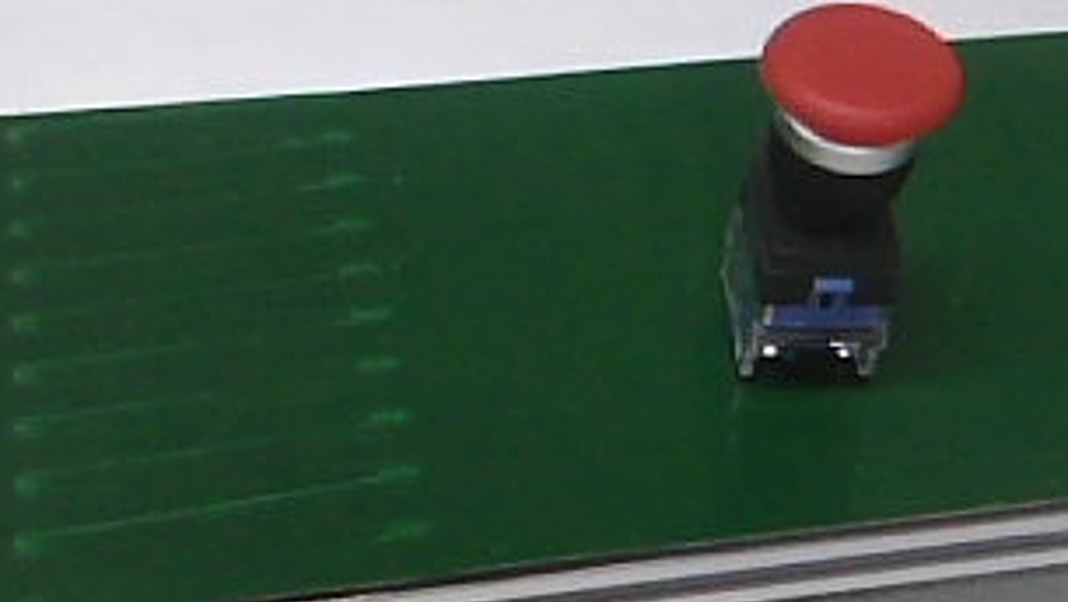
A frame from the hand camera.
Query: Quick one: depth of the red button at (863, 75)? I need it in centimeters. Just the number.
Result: 31.1
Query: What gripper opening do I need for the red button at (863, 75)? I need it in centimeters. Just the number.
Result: 3.5
